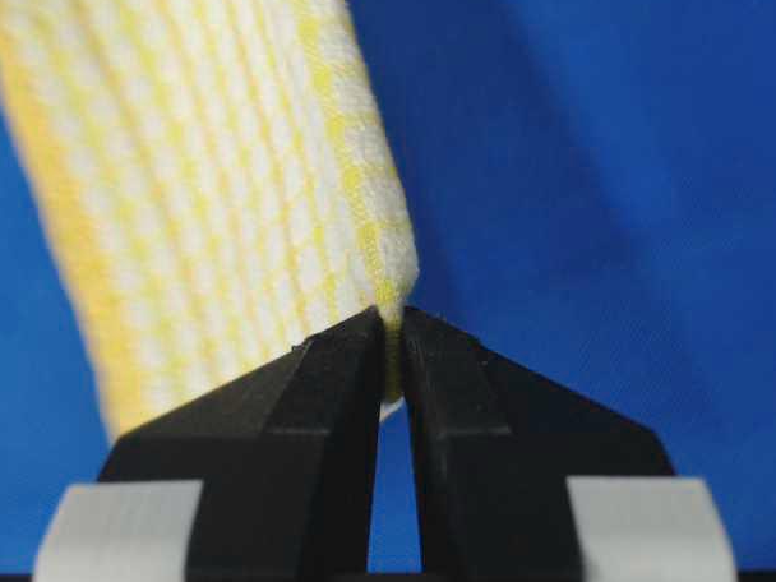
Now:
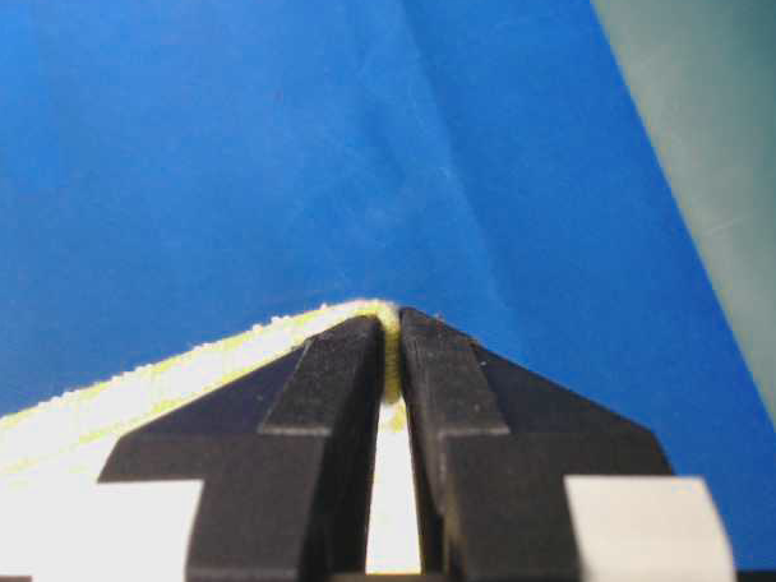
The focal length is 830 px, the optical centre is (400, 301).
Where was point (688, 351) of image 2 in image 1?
out of view
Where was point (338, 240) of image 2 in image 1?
out of view
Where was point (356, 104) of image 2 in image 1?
out of view
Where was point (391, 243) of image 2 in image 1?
out of view
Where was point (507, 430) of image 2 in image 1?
on the gripper
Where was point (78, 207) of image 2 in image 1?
out of view
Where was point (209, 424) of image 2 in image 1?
on the gripper
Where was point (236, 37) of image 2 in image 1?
out of view
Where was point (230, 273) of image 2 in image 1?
out of view
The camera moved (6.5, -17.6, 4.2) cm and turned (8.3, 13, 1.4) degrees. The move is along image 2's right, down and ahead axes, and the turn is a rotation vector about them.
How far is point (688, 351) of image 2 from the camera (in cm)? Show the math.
In image 1: out of view, so can't triangulate
Depth ≈ 29.5 cm
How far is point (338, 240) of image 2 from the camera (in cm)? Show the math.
In image 1: out of view, so can't triangulate
Depth ≈ 29.2 cm
